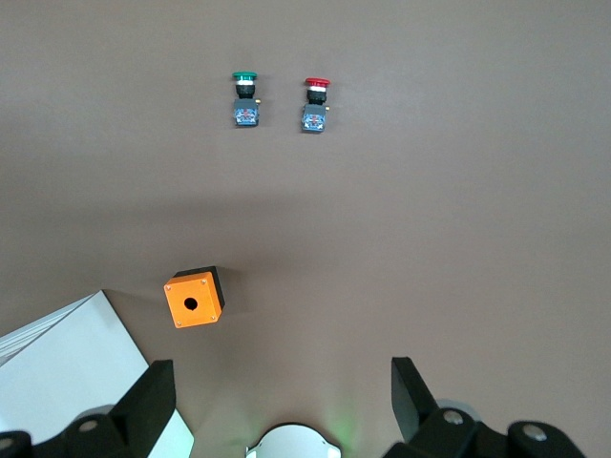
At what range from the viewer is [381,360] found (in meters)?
0.70

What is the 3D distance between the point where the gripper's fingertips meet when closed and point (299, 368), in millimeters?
580

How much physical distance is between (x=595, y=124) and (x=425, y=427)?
0.70 m

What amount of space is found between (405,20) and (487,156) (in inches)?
9.91

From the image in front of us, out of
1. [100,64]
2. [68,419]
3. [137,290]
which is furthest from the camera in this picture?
[137,290]

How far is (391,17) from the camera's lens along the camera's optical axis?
0.56 m

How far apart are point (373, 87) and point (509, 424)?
70.8cm

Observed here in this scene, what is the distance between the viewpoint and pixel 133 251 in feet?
2.12

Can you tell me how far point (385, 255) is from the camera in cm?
65.0

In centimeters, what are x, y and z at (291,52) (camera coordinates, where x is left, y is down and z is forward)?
(2.5, -27.6, 56.8)

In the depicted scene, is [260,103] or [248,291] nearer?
[260,103]

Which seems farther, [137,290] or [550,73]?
[137,290]

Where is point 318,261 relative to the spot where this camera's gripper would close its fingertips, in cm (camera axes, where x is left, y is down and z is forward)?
(-3.0, -0.4, 48.9)

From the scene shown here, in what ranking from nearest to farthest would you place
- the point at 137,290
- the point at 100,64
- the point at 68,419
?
the point at 68,419 → the point at 100,64 → the point at 137,290

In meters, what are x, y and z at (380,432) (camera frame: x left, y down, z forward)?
(-0.148, 0.411, 0.745)

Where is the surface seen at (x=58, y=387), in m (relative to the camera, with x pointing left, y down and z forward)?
(0.332, 0.210, 0.487)

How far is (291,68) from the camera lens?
573mm

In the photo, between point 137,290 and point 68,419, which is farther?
point 137,290

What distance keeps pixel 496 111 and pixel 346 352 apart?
495 millimetres

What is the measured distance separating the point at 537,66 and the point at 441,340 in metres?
0.49

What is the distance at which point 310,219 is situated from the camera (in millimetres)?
634

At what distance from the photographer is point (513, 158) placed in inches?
24.01

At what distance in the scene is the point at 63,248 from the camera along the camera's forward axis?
642mm

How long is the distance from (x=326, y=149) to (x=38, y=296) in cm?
57.9

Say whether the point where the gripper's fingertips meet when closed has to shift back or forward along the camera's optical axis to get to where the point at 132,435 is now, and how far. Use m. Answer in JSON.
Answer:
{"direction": "back", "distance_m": 0.048}

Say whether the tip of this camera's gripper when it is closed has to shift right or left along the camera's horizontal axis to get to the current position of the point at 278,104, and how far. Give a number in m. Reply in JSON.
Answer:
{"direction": "left", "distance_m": 0.036}

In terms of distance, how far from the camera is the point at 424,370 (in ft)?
2.33
